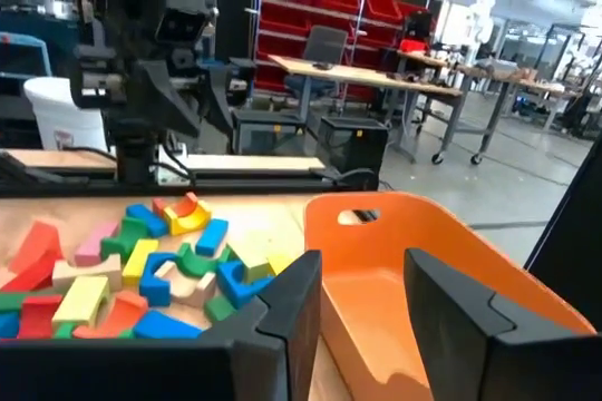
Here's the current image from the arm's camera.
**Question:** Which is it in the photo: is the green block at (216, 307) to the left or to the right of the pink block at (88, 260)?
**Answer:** right

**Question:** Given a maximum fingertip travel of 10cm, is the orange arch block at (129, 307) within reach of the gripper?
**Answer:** no

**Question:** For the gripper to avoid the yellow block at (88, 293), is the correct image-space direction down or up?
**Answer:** up

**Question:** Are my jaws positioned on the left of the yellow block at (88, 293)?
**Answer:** no

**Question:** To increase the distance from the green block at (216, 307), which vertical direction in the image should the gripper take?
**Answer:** up

